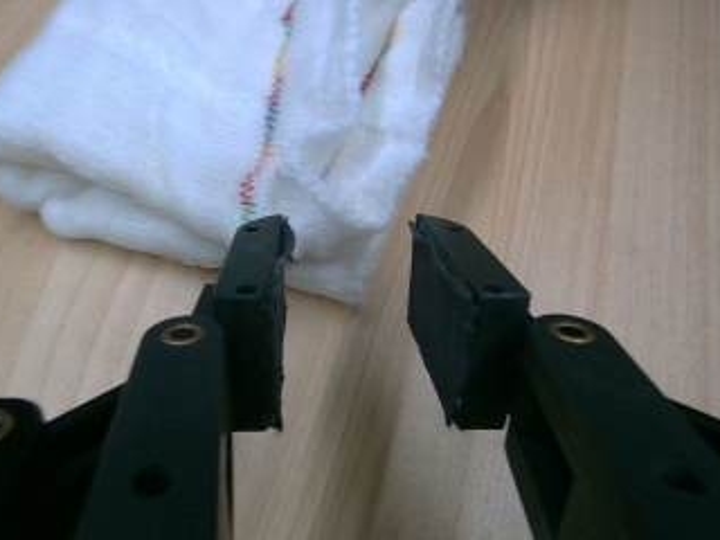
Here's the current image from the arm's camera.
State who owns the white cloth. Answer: Can't tell from the photo
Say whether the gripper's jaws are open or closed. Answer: Open
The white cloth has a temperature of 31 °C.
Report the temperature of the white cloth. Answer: The white cloth's temperature is 31 °C.
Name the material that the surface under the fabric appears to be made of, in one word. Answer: Wood
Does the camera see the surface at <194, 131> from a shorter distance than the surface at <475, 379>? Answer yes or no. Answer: no
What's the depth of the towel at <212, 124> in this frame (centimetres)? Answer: 12.9
